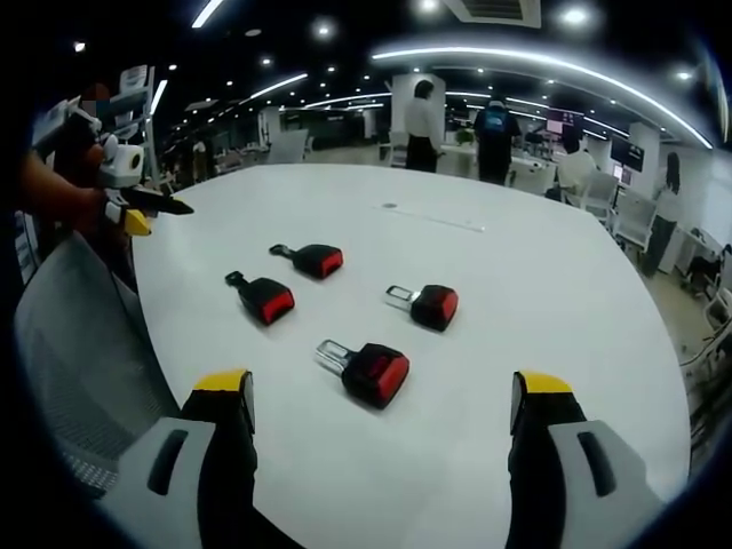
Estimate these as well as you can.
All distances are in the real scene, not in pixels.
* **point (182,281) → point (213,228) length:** 308 millimetres
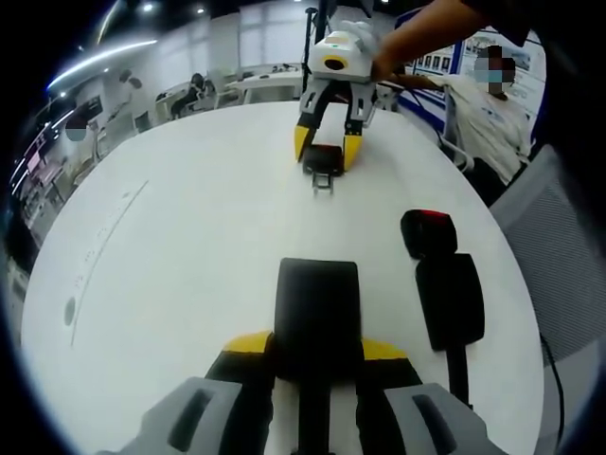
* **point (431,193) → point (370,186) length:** 92 millimetres
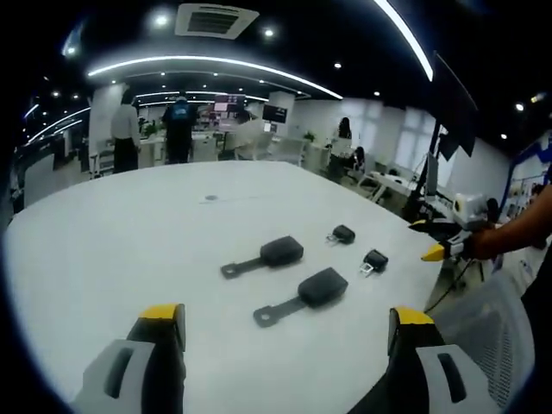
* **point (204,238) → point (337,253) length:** 295 millimetres
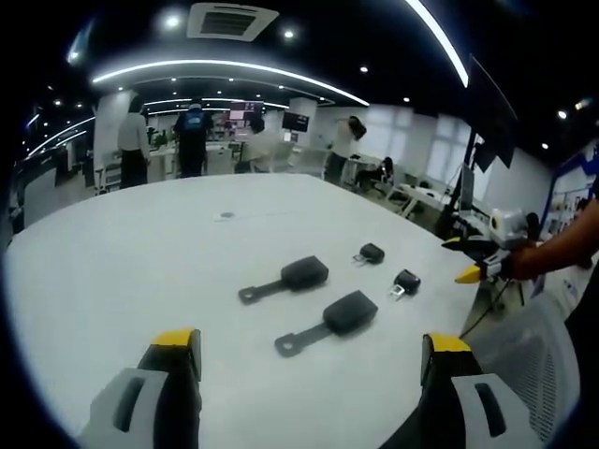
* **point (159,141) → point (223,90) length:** 3034 millimetres
